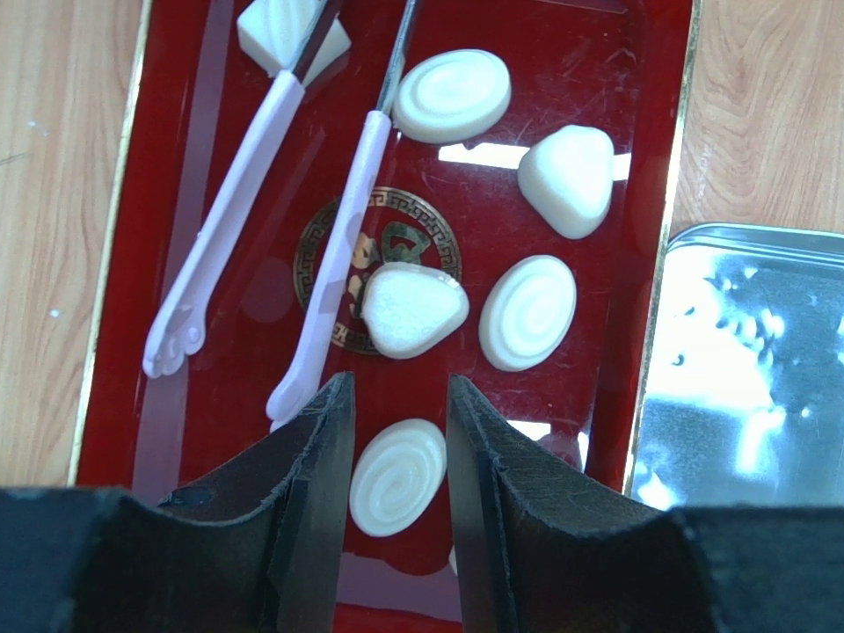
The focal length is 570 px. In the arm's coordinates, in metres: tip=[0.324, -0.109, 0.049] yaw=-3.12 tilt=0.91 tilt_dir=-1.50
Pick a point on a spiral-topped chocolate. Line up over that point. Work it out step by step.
Spiral-topped chocolate: pixel (398, 475)
Going straight down, the gripper lands at: (409, 383)
Offset right in the picture ≈ -0.002 m
Offset up in the picture ≈ -0.027 m
Picture right, in the arm's axes = (cos(yaw), sin(yaw)) = (cos(-3.12), sin(-3.12)) = (-1.000, -0.022)
Picture up, in the arm's axes = (-sin(yaw), cos(yaw)) = (0.022, -1.000)
Move = offset right × picture right + offset up × picture up = -0.002 × (-1.000, -0.022) + (-0.027) × (0.022, -1.000) = (0.001, 0.027) m
New position = tip + move = (0.324, -0.109) + (0.001, 0.027) = (0.325, -0.082) m
Distance to move = √(0.001² + 0.027²) = 0.027 m
Lined up to begin with (within 0.02 m)? 0.027 ≥ 0.02, so no
